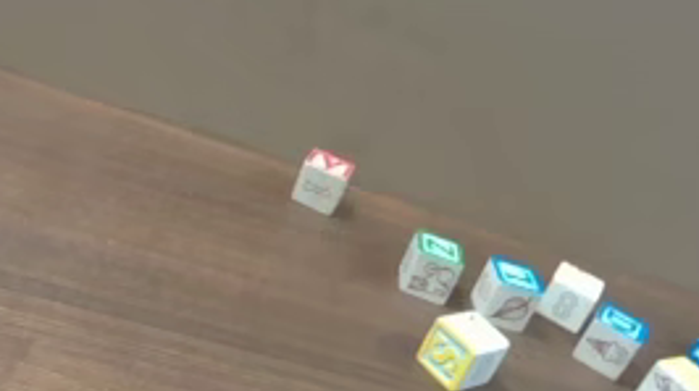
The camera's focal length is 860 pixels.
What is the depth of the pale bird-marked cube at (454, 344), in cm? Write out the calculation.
Physical span ≈ 4.2 cm
Endpoints: (433, 325), (492, 377)
Apparent span = sqrt((492 - 433)^2 + (377 - 325)^2) = 79 px
Depth = focal length * physical span / apparent span = 860 * 4.2 / 79 = 45.7 cm
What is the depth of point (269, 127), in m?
0.614
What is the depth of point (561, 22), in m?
0.568
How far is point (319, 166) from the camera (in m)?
0.561
